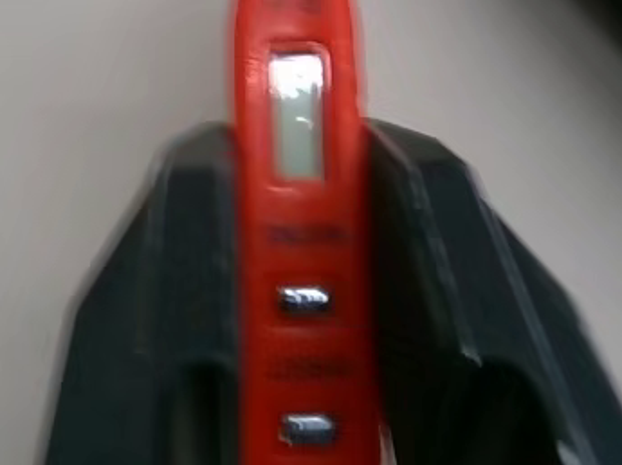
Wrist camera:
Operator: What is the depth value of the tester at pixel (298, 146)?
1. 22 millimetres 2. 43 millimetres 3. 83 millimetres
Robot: 3.
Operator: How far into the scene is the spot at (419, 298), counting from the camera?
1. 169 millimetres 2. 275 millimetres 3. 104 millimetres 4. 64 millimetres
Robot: 4.
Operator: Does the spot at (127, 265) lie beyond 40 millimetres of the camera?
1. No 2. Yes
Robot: 2.
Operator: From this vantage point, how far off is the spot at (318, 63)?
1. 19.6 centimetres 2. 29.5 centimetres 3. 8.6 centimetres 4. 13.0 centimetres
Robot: 3.
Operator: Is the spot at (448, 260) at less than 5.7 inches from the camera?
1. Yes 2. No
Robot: 1.
